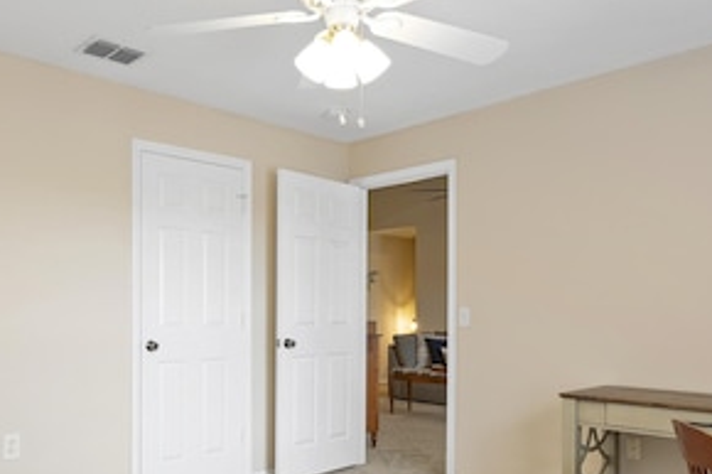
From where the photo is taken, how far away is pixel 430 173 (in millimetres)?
4562

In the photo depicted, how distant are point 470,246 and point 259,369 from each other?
163 cm

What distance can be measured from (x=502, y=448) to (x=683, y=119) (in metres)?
2.08

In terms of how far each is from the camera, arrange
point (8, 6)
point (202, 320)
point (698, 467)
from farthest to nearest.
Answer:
1. point (202, 320)
2. point (8, 6)
3. point (698, 467)

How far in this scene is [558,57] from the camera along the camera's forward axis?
354 cm

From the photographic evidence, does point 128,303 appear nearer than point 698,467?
No

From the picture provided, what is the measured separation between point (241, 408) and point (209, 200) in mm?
1382

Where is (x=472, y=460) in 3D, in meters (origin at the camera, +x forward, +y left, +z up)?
(4.10, -0.73, -1.44)

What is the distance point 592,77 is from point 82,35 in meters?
2.70

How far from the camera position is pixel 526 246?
4025 mm

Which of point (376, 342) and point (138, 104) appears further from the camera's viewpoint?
point (376, 342)

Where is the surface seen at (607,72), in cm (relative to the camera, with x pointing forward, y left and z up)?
(376, -135, 87)

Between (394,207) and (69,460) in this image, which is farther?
(394,207)

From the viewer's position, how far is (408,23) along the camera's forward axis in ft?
7.44

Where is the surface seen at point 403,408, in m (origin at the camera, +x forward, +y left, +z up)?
(7.81, -0.56, -2.11)

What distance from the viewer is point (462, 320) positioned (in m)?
4.26

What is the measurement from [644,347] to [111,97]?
3.24 metres

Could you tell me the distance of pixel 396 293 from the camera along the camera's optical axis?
9.93 metres

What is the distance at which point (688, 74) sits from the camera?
348 centimetres

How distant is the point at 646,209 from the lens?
3.57m

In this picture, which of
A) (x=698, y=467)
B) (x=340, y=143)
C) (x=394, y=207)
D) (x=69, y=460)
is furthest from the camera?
(x=394, y=207)

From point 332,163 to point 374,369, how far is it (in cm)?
184

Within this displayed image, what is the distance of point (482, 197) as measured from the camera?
4257 millimetres
